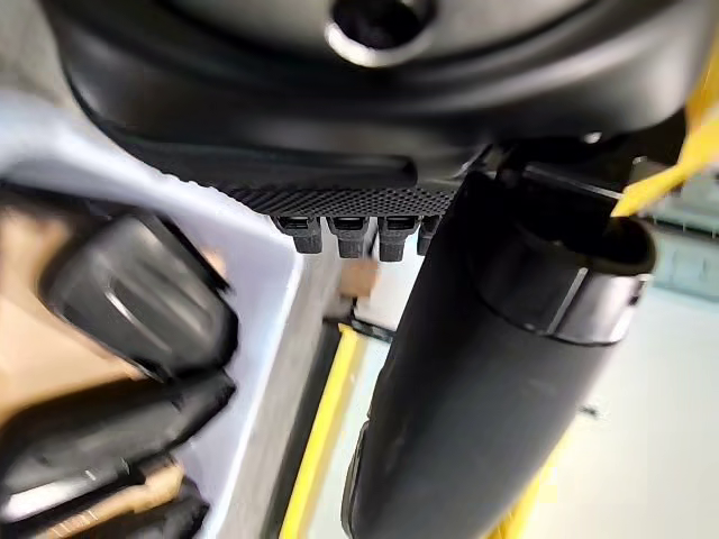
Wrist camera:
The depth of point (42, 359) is 31.8 cm.
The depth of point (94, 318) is 32.9 cm.
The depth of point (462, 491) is 7.5 cm.
